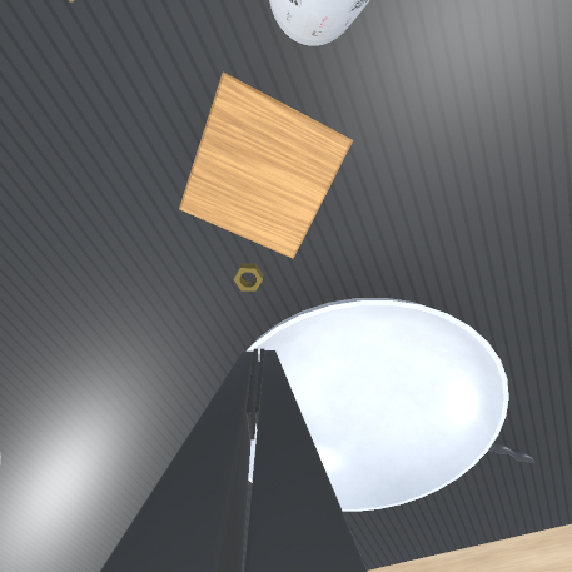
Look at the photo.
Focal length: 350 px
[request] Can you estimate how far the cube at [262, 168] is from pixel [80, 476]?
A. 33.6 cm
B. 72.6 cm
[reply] A
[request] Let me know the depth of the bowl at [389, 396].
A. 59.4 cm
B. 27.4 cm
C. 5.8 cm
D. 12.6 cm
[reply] B
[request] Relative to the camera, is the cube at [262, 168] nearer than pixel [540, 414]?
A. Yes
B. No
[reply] A
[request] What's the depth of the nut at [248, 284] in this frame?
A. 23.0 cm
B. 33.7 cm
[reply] A
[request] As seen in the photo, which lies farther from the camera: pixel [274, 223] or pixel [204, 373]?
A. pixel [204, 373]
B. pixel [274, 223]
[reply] A
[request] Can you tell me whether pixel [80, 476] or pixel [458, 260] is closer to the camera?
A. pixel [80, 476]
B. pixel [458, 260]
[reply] B
